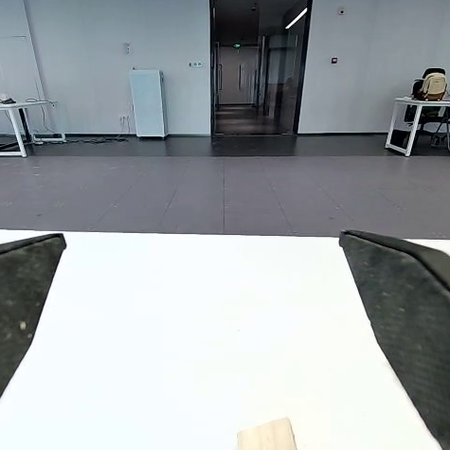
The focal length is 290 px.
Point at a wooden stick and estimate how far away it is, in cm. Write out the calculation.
Pixel: (272, 436)
Endpoints: (238, 433), (293, 433)
Apparent size = 293 - 238 = 55 px
Physical size: about 3.6 cm
Distance from the camera = focal length * physical size / apparent size = 290 * 3.6 / 55 = 19.0 cm
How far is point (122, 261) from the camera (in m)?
0.391
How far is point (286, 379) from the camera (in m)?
0.232
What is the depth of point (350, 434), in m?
0.194
